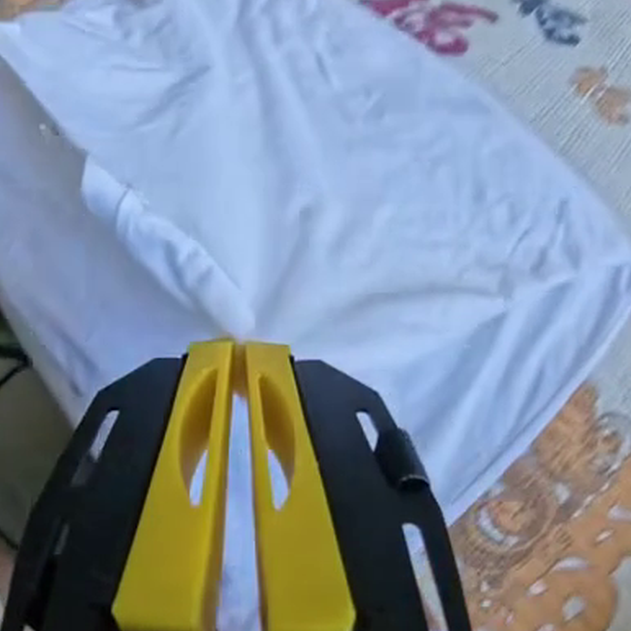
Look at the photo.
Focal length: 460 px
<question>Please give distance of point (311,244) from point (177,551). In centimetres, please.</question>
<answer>Approx. 25.9 centimetres.</answer>
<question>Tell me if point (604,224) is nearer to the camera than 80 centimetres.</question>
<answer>Yes.</answer>
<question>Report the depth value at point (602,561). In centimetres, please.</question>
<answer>Approx. 26.0 centimetres.</answer>
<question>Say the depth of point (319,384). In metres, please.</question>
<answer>Approx. 0.101 metres.</answer>
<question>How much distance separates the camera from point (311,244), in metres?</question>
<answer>Approx. 0.307 metres.</answer>
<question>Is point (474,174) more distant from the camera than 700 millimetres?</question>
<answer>No.</answer>
